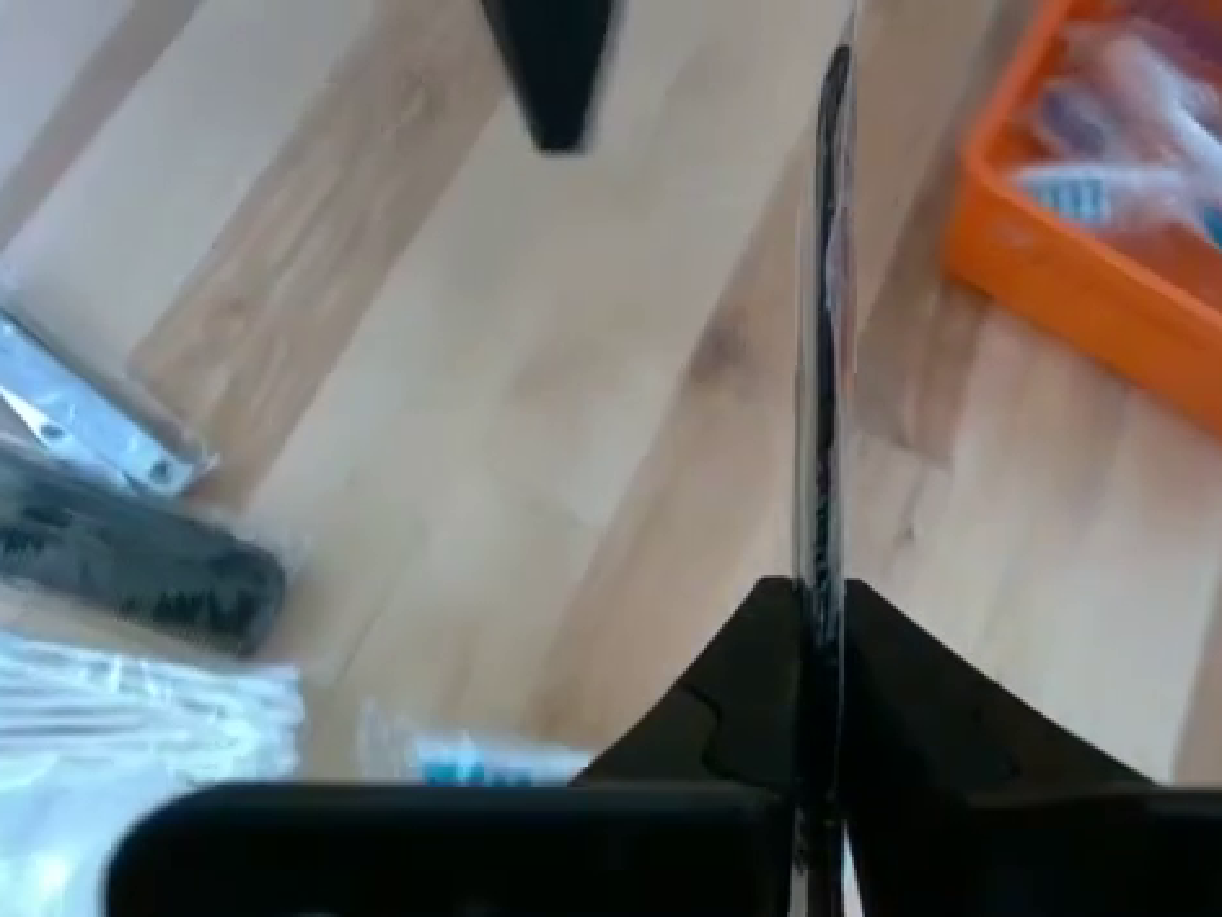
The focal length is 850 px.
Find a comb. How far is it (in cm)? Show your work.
Location: (11, 516)
Opposite edges: (65, 594), (101, 486)
Apparent size = √((101 - 65)² + (594 - 486)²) = 114 px
Actual size ≈ 2.7 cm
Depth = focal length × actual size / apparent size = 850 × 2.7 / 114 = 20.1 cm
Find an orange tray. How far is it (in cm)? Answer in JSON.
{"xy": [1155, 309], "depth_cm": 22.4}
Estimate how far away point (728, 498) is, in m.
0.239
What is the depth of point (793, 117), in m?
0.274
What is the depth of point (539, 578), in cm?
22.5
